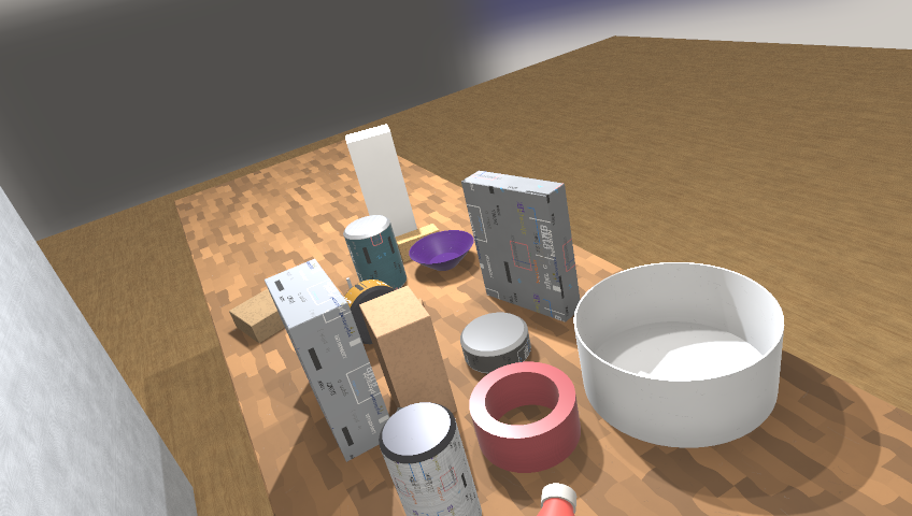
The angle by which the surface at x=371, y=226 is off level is 1 deg.
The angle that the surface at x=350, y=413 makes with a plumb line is 0 deg.
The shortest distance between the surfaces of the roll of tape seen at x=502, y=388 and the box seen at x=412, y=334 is 3.5 cm.
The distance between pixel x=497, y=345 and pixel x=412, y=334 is 13.5 cm.
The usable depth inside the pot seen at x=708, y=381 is 8.3 cm.
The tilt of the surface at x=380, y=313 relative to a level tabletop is 0 deg.
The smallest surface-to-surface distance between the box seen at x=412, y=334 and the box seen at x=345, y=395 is 1.4 cm.
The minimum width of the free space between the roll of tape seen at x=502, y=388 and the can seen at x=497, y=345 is 4.2 cm.
